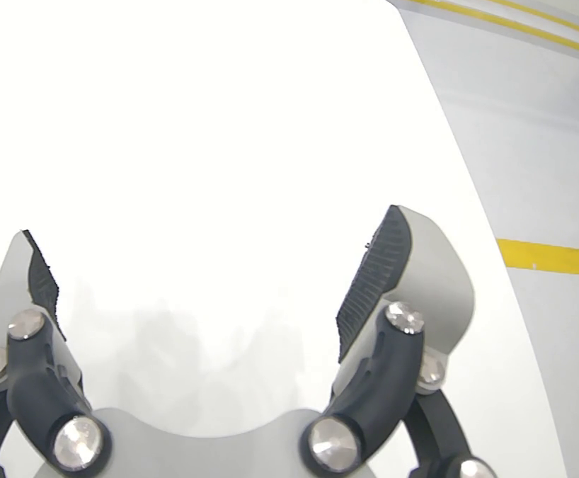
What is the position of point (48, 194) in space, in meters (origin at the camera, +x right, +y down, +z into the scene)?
(-0.151, -0.025, 0.193)

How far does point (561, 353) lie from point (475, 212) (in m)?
1.097

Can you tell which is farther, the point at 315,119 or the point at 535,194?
the point at 535,194

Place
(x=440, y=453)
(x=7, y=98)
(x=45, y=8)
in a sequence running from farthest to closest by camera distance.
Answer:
(x=45, y=8)
(x=7, y=98)
(x=440, y=453)

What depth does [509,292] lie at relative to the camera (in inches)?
10.52

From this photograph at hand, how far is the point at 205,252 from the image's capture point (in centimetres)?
21.0

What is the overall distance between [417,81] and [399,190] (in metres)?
0.156

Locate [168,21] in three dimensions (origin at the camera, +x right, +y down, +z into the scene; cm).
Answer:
(-11.6, -21.1, 29.9)

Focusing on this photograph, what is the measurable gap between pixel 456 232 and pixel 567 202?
1455 millimetres

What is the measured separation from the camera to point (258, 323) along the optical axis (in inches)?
7.96

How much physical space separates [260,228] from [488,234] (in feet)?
0.580

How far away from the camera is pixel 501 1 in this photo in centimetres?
205.4

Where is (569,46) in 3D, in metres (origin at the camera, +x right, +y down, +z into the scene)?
(1.736, -1.170, 2.181)

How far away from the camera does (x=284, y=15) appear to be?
1.164 feet

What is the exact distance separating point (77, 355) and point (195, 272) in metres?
0.074

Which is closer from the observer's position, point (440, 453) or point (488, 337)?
point (440, 453)

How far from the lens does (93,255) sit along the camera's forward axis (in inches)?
7.38

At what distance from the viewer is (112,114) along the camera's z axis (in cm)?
23.3

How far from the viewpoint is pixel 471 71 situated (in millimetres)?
1697

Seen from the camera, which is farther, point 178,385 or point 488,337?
point 488,337

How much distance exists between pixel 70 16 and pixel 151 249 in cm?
25.3

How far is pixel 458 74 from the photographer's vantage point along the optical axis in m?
1.655

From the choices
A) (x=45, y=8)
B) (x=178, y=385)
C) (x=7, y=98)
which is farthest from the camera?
(x=45, y=8)
